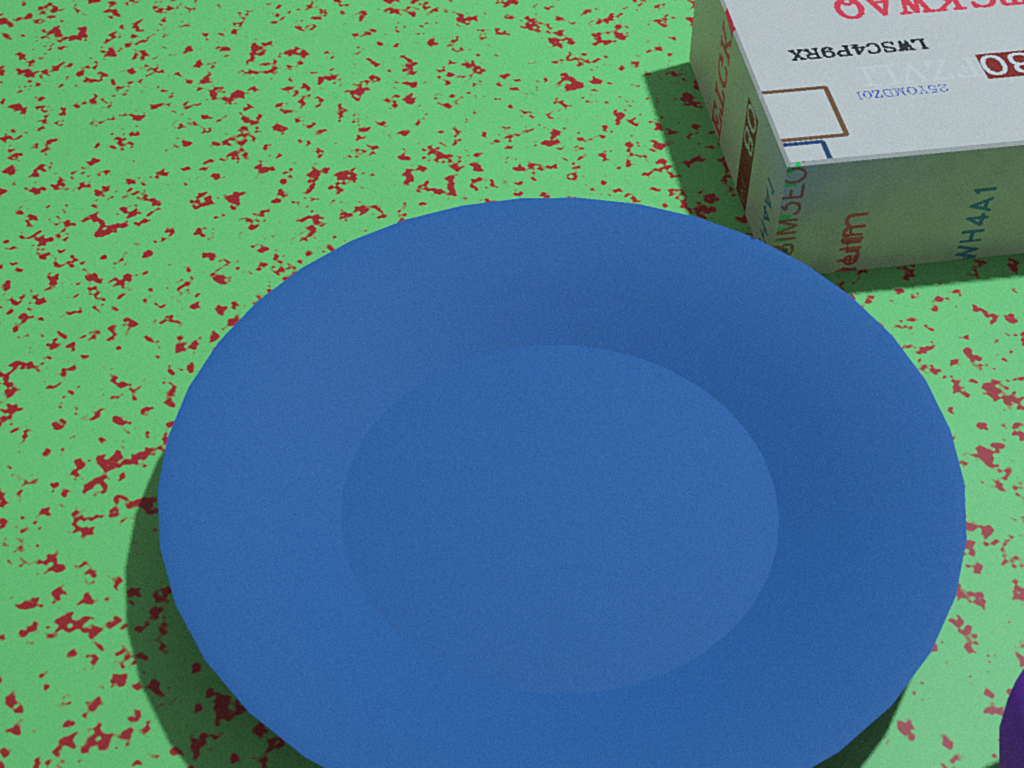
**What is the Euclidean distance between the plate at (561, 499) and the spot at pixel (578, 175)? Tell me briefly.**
Around 11.8cm.

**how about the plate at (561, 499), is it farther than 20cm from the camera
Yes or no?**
Yes.

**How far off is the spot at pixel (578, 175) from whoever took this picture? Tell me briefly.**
Looks like 43.3cm.

